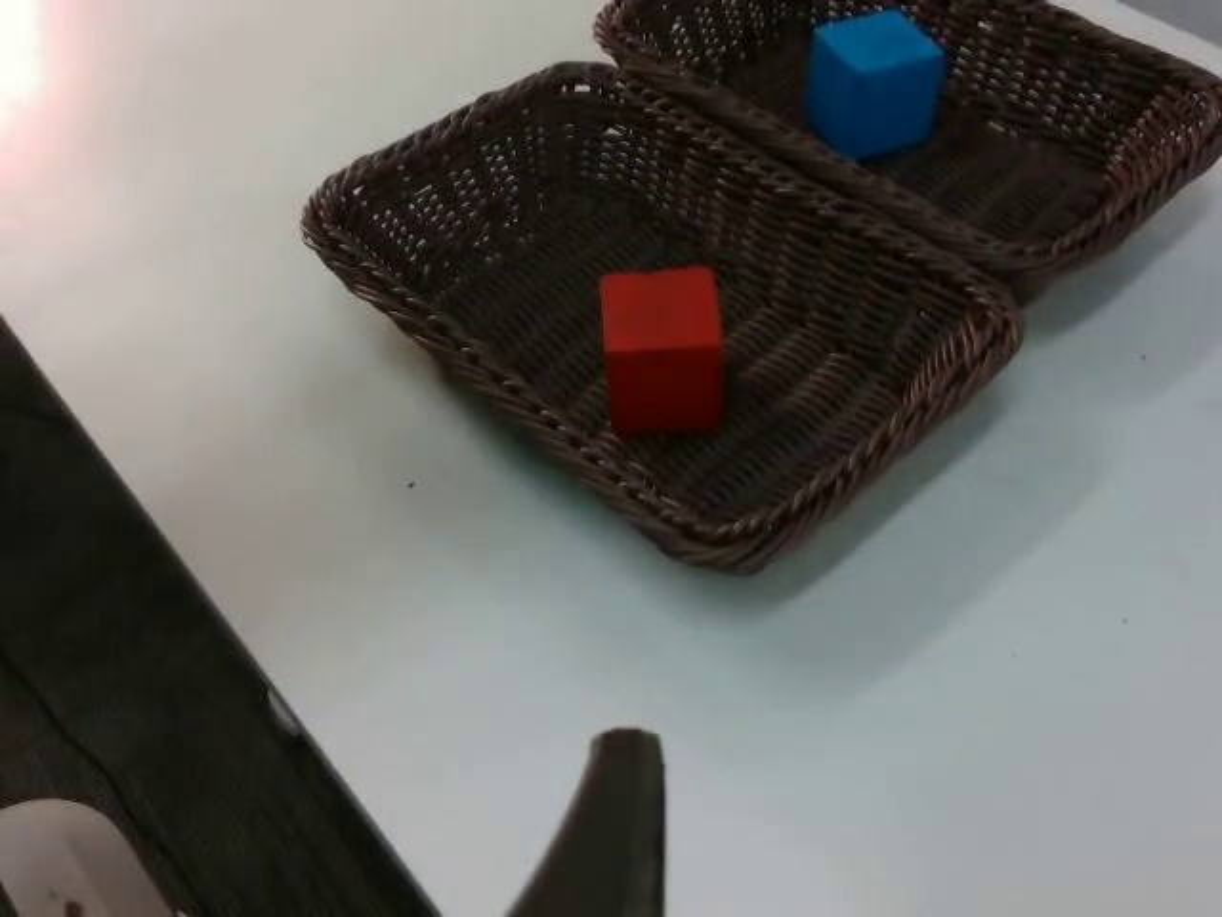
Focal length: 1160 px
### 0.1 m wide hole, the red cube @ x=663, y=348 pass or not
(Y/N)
Y.

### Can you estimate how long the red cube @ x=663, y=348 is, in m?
Best guess, 0.068 m.

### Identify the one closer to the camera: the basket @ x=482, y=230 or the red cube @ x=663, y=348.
The red cube is closest.

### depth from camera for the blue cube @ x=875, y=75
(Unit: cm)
Around 58.2 cm.

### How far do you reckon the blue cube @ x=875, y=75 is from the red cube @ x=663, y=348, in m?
Somewhere around 0.216 m.

